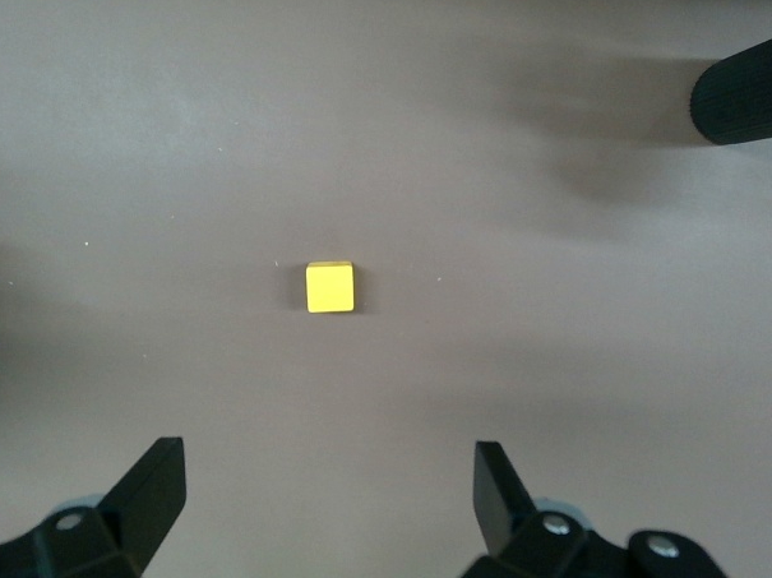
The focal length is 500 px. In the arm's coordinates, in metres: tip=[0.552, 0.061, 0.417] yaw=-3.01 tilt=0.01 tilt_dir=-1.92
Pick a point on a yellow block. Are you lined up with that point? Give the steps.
Yellow block: at (328, 289)
Where the gripper would land: (351, 294)
Offset right in the image ≈ -0.024 m
Offset up in the image ≈ 0.006 m
Image right, in the arm's axes = (cos(yaw), sin(yaw)) = (cos(-3.01), sin(-3.01)) = (-0.991, -0.131)
Image up, in the arm's axes = (-sin(yaw), cos(yaw)) = (0.131, -0.991)
Move = offset right · image right + offset up · image up = -0.024 · (-0.991, -0.131) + 0.006 · (0.131, -0.991) = (0.025, -0.003) m
New position = tip + move = (0.552, 0.061) + (0.025, -0.003) = (0.577, 0.058) m
Length of the move = √(0.025² + (-0.003)²) = 0.025 m
Lined up (within 0.02 m)? 0.025 ≥ 0.02, so no
